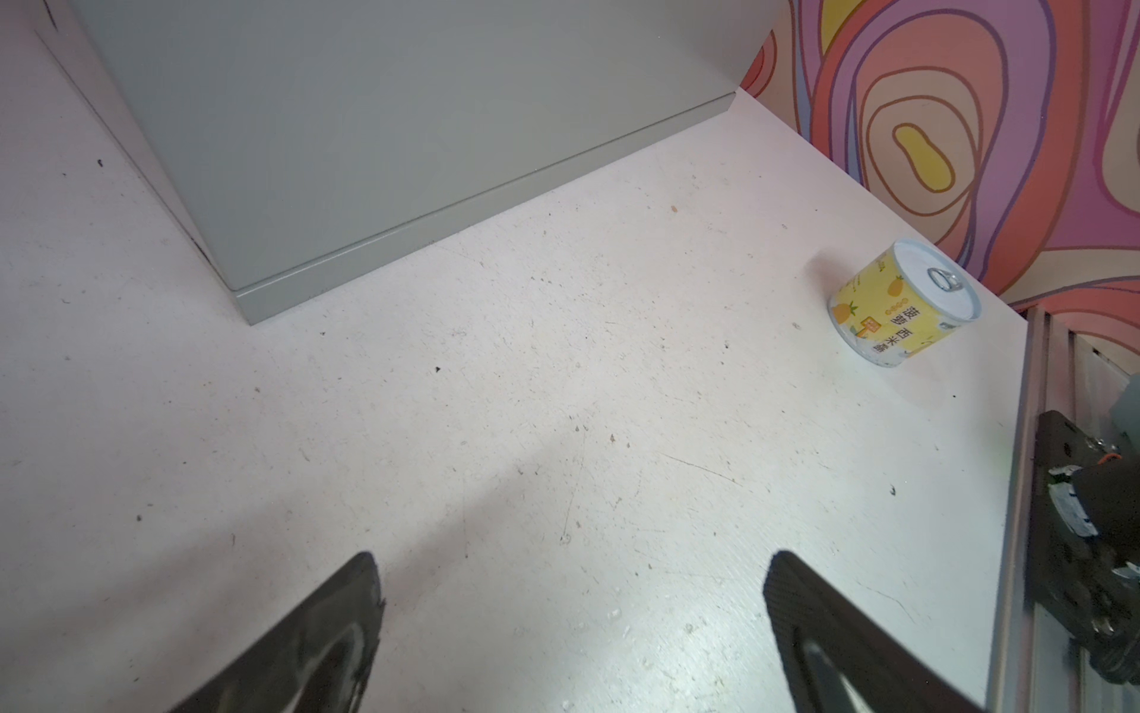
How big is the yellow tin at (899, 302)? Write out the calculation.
Real size ≈ 10.2 cm
Endpoints: (843, 336), (959, 266)
Size in pixels = √((959 - 843)² + (336 - 266)²) = 135 px
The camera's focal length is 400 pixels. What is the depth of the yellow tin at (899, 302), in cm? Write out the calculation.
Distance = focal length × real size / size in pixels = 400 × 10.2 / 135 = 30.2 cm
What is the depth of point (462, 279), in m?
0.242
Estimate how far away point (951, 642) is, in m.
0.219
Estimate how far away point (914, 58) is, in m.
0.468
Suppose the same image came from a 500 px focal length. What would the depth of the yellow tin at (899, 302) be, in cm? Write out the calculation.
Distance = focal length × real size / size in pixels = 500 × 10.2 / 135 = 37.8 cm
